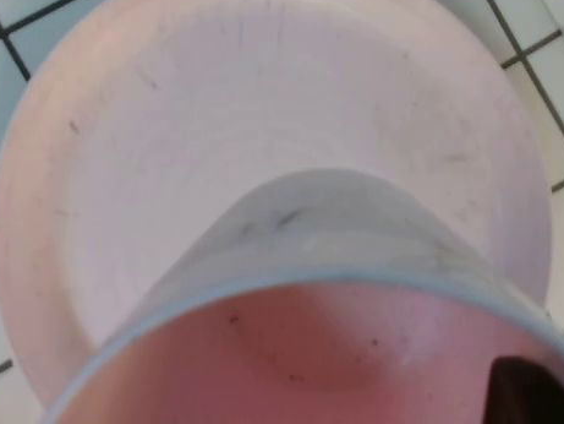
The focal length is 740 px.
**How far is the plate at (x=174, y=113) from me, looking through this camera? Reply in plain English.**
Around 289 millimetres.

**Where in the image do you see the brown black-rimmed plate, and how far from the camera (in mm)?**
I can't find the brown black-rimmed plate in this picture.

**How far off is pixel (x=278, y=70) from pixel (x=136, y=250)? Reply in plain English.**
Approximately 91 millimetres.

